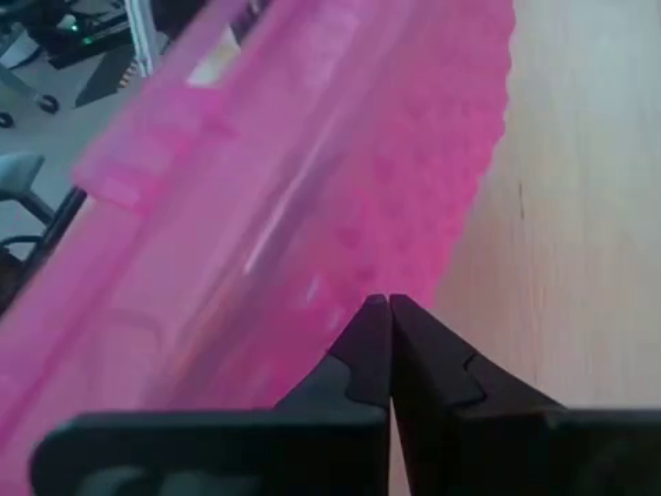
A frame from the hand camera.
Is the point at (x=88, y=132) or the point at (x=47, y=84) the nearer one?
the point at (x=88, y=132)
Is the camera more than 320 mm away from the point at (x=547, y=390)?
no
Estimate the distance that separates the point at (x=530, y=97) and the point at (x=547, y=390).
170 mm
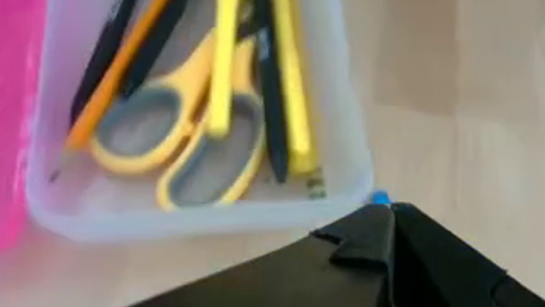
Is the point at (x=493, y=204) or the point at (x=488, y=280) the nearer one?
the point at (x=488, y=280)
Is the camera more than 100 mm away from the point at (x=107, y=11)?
yes
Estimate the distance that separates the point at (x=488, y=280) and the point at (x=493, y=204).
205 mm
